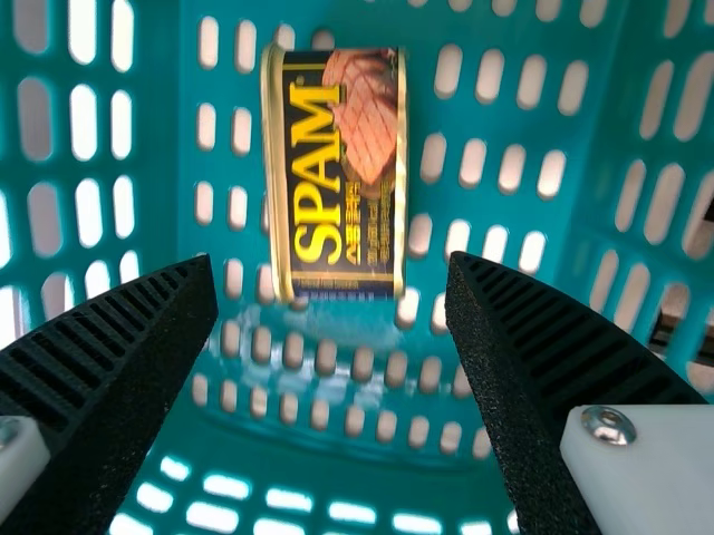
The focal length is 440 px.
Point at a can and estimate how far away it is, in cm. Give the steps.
Pixel: (334, 172)
Endpoints: (332, 50), (342, 296)
Size in the image = sqrt((342 - 332)**2 + (296 - 50)**2) = 246 px
Real size ~ 8.8 cm
Depth = focal length * real size / size in the image = 440 * 8.8 / 246 = 15.7 cm
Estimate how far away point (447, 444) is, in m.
0.243
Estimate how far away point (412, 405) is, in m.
0.238
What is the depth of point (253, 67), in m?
0.199
